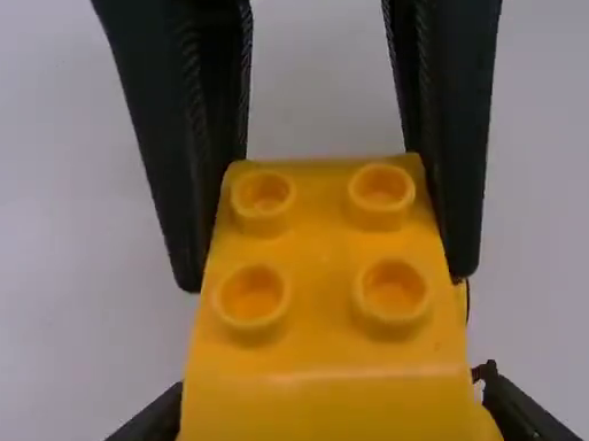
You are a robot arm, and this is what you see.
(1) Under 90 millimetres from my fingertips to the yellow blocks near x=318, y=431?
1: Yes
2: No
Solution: 1
